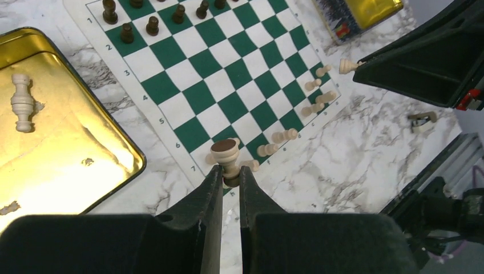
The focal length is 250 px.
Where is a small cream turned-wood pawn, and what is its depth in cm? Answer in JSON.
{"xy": [22, 100], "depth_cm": 24.6}
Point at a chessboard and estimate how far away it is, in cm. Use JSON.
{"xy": [214, 75], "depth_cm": 35.5}
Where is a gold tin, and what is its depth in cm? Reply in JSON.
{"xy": [350, 15], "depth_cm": 42.7}
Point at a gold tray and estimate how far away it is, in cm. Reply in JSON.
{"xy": [69, 162], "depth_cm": 26.7}
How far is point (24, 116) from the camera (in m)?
0.248
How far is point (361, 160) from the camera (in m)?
0.462
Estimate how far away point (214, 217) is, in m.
0.093
